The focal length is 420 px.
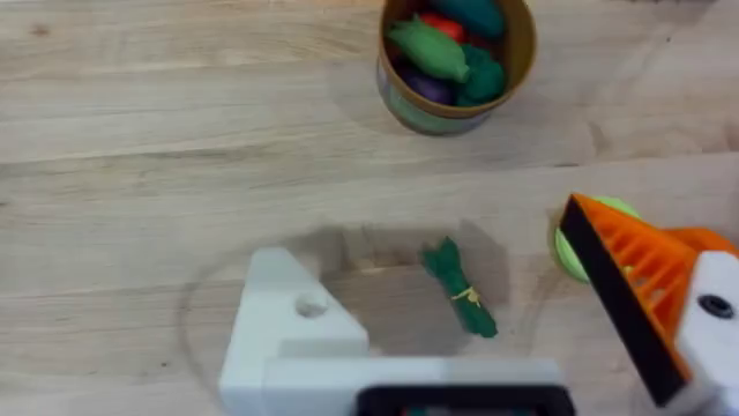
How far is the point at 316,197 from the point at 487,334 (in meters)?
0.223

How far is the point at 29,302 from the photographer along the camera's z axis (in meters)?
0.418

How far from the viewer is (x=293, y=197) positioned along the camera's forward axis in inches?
17.92

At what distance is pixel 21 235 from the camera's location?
0.436 meters

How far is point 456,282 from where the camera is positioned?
0.416 meters

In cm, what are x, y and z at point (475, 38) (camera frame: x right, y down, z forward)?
(11.4, -18.2, 44.0)

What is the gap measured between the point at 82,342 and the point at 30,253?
11.1 centimetres

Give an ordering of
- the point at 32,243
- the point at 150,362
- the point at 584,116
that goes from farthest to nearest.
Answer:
1. the point at 584,116
2. the point at 32,243
3. the point at 150,362

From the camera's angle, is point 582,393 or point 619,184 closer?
point 582,393

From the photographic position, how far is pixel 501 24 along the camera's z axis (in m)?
0.423

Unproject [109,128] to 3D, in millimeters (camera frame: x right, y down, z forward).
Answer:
(-288, -93, 470)

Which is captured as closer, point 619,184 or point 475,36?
point 475,36

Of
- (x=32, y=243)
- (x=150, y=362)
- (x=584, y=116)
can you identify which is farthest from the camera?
(x=584, y=116)

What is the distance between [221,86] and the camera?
0.488m

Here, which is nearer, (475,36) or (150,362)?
(150,362)

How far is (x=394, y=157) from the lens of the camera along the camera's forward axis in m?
0.471

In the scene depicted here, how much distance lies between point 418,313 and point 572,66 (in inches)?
13.80

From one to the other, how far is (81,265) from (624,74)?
64.6cm

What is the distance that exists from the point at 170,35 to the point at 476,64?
361 mm

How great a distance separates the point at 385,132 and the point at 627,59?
0.314 meters

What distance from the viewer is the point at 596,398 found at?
1.351ft

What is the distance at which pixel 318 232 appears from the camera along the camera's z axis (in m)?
0.445

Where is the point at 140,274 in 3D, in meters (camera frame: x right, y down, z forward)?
(-0.230, 0.063, 0.427)
